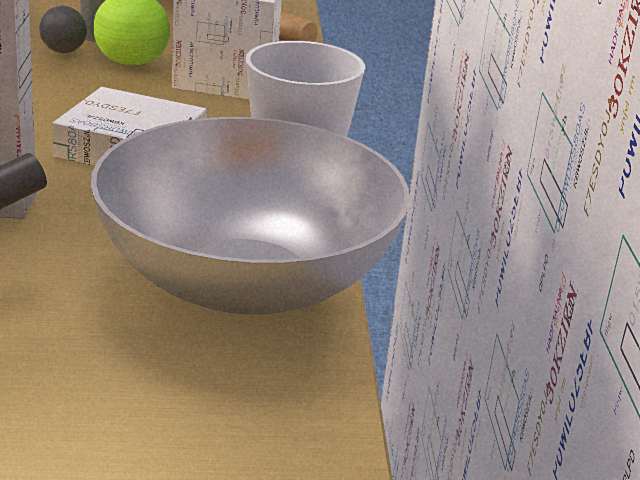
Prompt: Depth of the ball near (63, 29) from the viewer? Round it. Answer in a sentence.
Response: The ball near (63, 29) lies at roughly 98 cm from the camera.

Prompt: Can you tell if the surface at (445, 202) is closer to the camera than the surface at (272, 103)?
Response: no

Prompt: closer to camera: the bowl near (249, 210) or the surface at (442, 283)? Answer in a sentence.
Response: In this photo, of the bowl near (249, 210) and the surface at (442, 283), the one closer to the camera is the bowl near (249, 210).

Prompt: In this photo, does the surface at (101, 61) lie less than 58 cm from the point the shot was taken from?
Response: no

